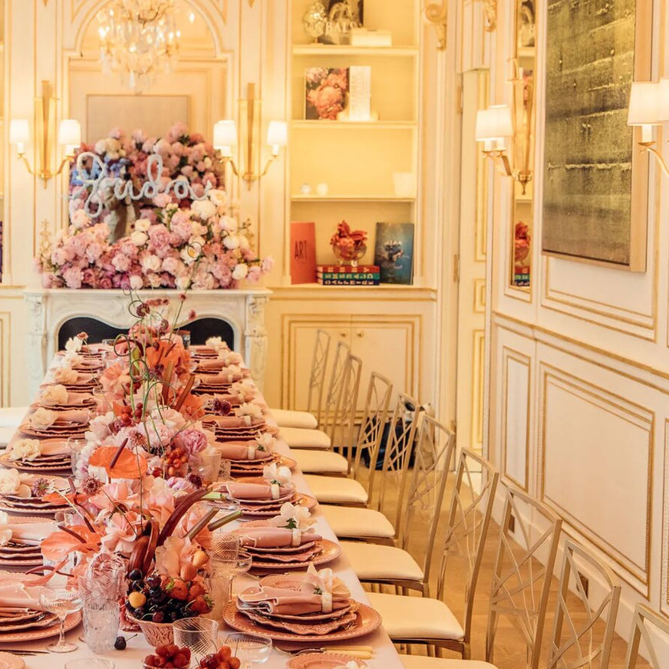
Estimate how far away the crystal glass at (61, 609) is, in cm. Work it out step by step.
Edges: (58, 589), (67, 652)
Real size ≈ 12.1 cm
Apparent size = sqrt((67 - 58)^2 + (652 - 589)^2) = 64 px
Focal length ≈ 1300 px
Distance = focal length * real size / apparent size = 1300 * 12.1 / 64 = 245.8 cm
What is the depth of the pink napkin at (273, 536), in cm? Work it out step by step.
Edges: (238, 536), (321, 536)
Real size ≈ 19.9 cm
Apparent size = 321 - 238 = 83 px
Distance = focal length * real size / apparent size = 1300 * 19.9 / 83 = 311.7 cm
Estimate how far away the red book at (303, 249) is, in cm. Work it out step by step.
Edges: (303, 222), (303, 283)
Real size ≈ 39.6 cm
Apparent size = 283 - 222 = 61 px
Distance = focal length * real size / apparent size = 1300 * 39.6 / 61 = 843.9 cm
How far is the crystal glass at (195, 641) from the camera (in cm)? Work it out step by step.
Edges: (173, 639), (217, 639)
Real size ≈ 7.5 cm
Apparent size = 217 - 173 = 44 px
Distance = focal length * real size / apparent size = 1300 * 7.5 / 44 = 221.6 cm
